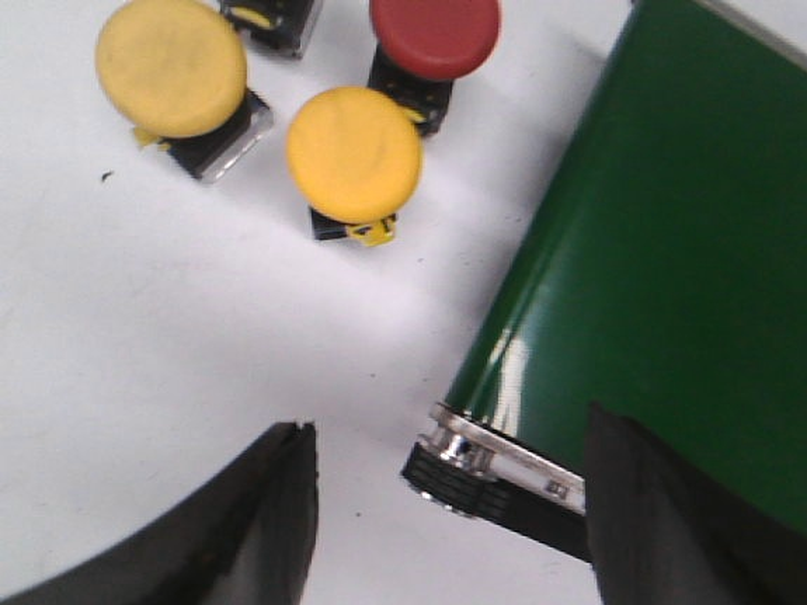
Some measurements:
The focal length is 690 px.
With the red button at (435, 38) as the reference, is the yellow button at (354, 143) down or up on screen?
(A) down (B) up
A

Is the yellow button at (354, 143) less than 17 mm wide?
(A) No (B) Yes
A

